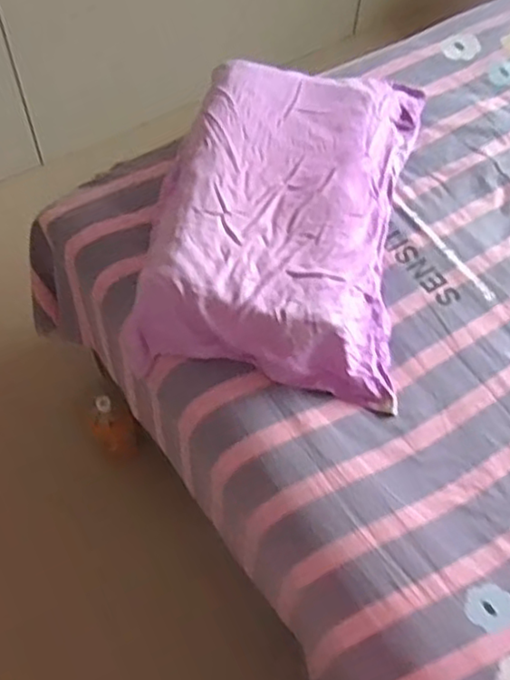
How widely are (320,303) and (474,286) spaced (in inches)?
11.83

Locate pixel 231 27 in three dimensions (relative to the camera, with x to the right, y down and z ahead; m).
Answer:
(-0.070, -0.896, 2.067)

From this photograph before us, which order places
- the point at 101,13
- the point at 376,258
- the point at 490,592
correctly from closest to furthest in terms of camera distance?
the point at 490,592
the point at 376,258
the point at 101,13

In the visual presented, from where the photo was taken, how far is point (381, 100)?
1265mm

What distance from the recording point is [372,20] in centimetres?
218.3

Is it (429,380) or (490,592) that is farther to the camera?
(429,380)

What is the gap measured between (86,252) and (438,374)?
632mm

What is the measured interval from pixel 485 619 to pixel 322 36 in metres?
1.88

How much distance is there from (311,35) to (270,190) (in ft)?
4.21

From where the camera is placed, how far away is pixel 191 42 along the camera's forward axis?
2.05 metres

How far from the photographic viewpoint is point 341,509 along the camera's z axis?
88.3cm

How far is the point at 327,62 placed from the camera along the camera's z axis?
2.24 m

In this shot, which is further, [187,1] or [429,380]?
[187,1]

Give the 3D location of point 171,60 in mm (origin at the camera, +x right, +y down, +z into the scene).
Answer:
(-247, -802, 2053)

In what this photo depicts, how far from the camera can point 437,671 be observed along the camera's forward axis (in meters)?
0.78

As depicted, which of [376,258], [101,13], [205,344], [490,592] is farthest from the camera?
[101,13]

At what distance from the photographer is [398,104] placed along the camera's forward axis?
50.71 inches

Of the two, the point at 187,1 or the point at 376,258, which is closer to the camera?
the point at 376,258

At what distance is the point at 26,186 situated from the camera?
1825mm

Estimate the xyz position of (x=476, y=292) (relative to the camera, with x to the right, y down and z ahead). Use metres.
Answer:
(0.367, -0.069, 1.104)

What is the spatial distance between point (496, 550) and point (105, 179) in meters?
0.90

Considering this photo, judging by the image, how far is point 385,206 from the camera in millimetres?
1170

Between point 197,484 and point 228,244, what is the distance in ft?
1.32
